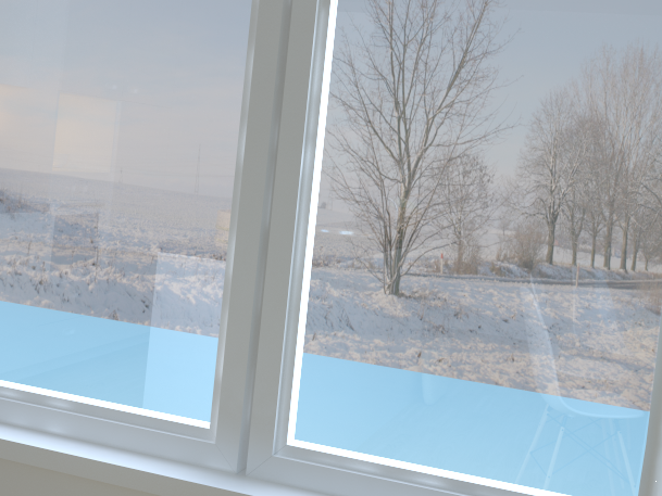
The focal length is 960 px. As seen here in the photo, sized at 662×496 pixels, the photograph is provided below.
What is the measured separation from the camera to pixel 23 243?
2651 millimetres

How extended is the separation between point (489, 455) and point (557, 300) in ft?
1.29

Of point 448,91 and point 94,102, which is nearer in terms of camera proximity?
point 448,91

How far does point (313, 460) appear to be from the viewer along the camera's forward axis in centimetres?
239

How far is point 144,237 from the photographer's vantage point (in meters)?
2.53

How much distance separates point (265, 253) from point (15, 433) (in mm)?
826

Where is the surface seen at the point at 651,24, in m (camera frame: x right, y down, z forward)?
(0.71, -0.49, 2.08)

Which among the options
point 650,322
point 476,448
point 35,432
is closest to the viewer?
point 650,322

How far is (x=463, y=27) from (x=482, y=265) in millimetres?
558

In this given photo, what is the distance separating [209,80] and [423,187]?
24.6 inches

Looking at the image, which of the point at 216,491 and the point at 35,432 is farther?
the point at 35,432

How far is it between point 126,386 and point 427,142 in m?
1.02

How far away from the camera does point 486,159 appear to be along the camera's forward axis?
2.22m

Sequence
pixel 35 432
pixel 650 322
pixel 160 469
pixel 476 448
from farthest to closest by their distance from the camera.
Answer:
pixel 35 432 → pixel 160 469 → pixel 476 448 → pixel 650 322

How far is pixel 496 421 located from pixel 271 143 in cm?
85

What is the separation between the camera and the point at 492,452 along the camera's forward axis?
7.42ft

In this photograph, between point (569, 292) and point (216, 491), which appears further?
point (216, 491)

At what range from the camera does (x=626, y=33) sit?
2.10 meters

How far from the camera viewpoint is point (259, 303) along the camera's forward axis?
95.9 inches

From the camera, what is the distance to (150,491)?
240cm

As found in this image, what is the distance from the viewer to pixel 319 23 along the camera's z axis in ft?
7.61

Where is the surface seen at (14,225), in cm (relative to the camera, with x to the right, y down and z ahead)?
(-87, -6, 266)

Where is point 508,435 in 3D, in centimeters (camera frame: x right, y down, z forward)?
(41, 43, 225)
